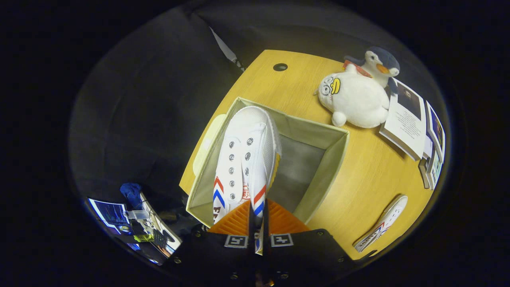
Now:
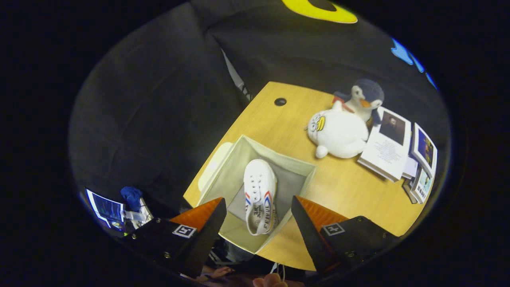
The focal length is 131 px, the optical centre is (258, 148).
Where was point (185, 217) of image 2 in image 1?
on the gripper
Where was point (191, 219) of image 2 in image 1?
on the gripper
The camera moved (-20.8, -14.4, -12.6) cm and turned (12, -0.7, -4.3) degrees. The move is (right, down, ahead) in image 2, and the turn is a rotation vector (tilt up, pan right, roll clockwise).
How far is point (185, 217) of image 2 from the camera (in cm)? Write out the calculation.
Match in image 1: it moves with the camera, so can't triangulate
Depth ≈ 9.1 cm
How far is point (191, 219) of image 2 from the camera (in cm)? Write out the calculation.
Match in image 1: it moves with the camera, so can't triangulate
Depth ≈ 9.1 cm
